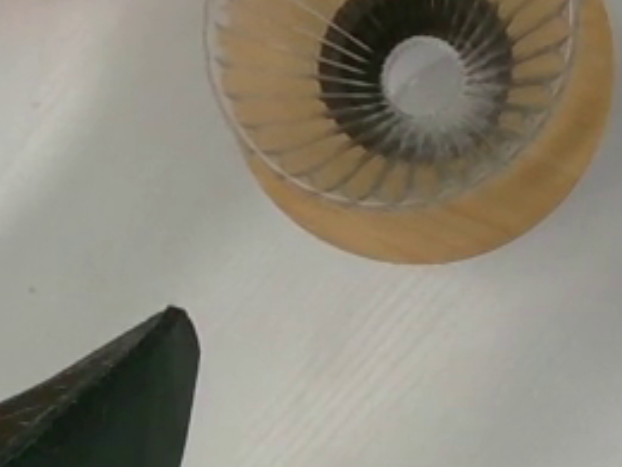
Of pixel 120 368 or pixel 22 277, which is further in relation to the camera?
pixel 22 277

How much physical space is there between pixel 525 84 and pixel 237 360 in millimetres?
221

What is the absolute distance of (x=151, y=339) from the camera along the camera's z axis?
129mm

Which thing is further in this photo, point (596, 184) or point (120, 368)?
point (596, 184)

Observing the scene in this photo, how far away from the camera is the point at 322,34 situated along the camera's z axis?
28.8cm

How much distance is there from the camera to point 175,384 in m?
0.140

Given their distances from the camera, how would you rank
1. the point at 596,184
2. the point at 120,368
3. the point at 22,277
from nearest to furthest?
the point at 120,368 → the point at 596,184 → the point at 22,277

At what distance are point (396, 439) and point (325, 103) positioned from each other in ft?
0.626

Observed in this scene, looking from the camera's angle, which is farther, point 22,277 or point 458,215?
point 22,277

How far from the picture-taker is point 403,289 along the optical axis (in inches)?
16.60

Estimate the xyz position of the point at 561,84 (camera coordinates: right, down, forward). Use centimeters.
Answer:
(7.3, -4.4, 26.6)

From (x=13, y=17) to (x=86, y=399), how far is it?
411 mm

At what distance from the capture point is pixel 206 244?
1.466ft

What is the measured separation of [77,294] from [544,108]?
272 mm

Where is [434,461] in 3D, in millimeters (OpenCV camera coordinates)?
(56, 101, 414)

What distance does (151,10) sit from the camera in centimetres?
46.1

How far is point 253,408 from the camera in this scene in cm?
43.6

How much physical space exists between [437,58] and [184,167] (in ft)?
0.634

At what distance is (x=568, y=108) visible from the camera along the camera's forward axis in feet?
0.874

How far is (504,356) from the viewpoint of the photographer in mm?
409

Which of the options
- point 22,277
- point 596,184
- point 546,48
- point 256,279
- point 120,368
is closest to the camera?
point 120,368

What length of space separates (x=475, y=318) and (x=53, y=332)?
200mm

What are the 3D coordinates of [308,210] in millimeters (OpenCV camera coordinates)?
(0, -7, 285)
